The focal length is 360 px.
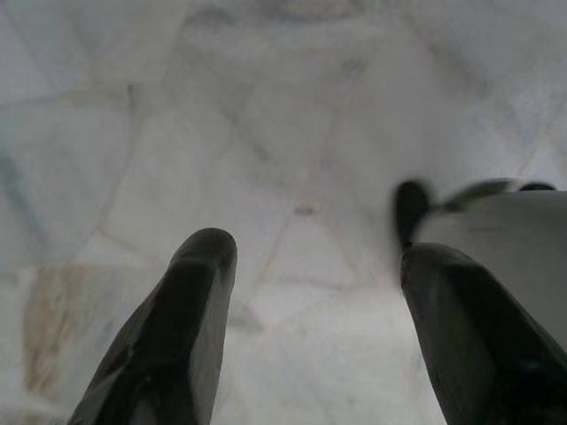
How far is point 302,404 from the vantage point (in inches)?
26.31

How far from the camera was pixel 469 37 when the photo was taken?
583 millimetres

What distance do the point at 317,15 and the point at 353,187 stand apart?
294 millimetres

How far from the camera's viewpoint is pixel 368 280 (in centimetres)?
63.3

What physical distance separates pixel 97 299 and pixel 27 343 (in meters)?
0.19

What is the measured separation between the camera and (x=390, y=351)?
0.64 metres

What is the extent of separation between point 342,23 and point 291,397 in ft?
2.20

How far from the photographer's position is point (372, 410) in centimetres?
65.5

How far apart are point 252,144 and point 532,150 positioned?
46.5 centimetres

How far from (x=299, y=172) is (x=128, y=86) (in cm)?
35.4

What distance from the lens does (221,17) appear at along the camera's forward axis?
2.029 feet

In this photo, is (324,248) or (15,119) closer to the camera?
(324,248)

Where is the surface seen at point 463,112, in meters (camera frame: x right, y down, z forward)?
(0.291, -0.163, 0.593)

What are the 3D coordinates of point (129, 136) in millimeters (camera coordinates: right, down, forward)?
(-291, -138, 665)

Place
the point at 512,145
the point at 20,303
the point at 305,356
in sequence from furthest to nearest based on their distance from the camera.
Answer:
the point at 20,303
the point at 305,356
the point at 512,145

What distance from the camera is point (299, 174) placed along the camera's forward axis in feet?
2.06

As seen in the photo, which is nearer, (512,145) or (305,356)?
(512,145)

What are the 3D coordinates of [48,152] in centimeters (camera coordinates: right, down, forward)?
(-49.6, -12.2, 74.3)

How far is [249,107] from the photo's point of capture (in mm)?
627

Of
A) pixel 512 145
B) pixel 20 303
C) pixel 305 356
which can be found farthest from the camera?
pixel 20 303

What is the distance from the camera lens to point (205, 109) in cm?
63.5

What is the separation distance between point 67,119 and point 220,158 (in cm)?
34.9

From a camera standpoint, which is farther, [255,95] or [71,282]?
[71,282]
